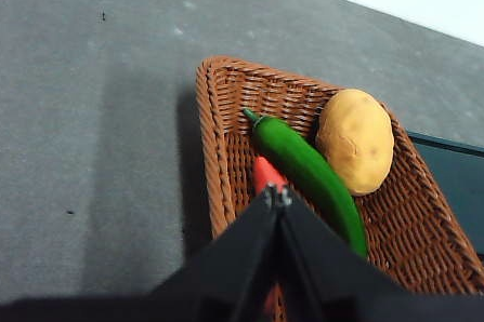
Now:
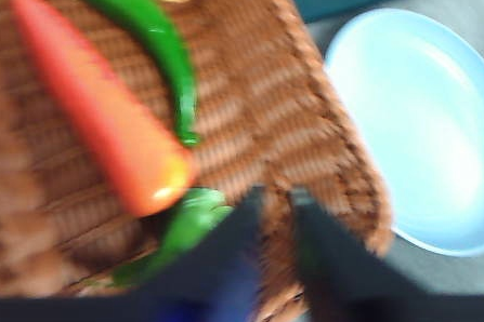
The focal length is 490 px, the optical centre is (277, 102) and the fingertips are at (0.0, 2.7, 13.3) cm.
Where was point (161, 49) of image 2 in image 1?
[343, 215]
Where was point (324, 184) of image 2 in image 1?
out of view
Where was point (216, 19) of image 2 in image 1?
[383, 218]
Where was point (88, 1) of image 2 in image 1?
[295, 182]
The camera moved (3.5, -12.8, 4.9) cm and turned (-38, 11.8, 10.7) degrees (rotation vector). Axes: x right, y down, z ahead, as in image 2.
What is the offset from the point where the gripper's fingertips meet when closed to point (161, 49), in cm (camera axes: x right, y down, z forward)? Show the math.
Same point in image 1: (343, 215)
Lens distortion: small
Without the rotation = (343, 215) rotated by (38, -11.8, -10.7) degrees = (228, -131)
Parallax in y = -131 - 49 = -180 px
Pixels from centre = -131 - 102 = -233 px
Depth = (focal length · move down - pixels from centre · move ahead) / parallax = (490 · (-12.8) - (-233) · 4.9) / (-180) = (-6272 - (-1141.7)) / (-180) = -5130.3 / (-180) = 28.5 cm
Right of the camera = (x - centre x) · depth / focal length = (161 - 277) · 28.5 / 490 = -6.7 cm
Down from the camera = (y - centre y) · depth / focal length = (49 - 102) · 28.5 / 490 = -3.1 cm
From the fingertips = (right, down, depth) - fingertips = (-6.7, -3.1, 28.5) - (0.0, 2.7, 13.3) = (-6.7, -5.8, 15.2) cm
If I closed now, would that point be between the fingertips? no
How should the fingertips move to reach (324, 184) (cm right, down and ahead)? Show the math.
Same point in image 1: out of view, so can't triangulate
Depth ≈ 29.9 cm
Right of the camera = (x - centre x) · depth / focal length = (324 - 277) · 29.9 / 490 = 2.9 cm
Down from the camera = (y - centre y) · depth / focal length = (184 - 102) · 29.9 / 490 = 5.0 cm
From the fingertips = (right, down, depth) - fingertips = (2.9, 5.0, 29.9) - (0.0, 2.7, 13.3) = (2.9, 2.3, 16.6) cm
If I closed now, would that point be between the fingertips? no
